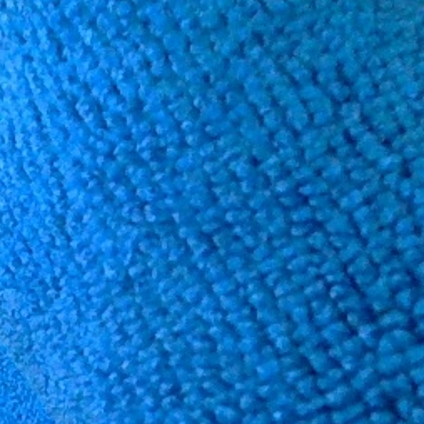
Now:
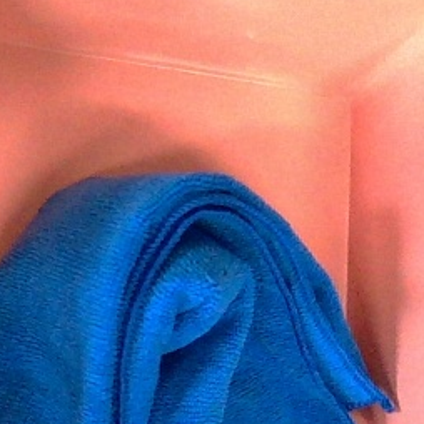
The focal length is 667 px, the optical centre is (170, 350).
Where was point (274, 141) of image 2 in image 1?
hidden
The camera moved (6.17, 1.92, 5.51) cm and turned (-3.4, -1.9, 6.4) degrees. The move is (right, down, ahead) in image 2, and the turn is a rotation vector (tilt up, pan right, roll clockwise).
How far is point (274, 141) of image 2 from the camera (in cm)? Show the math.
Same point in image 1: hidden, so can't triangulate
Depth: about 37.5 cm
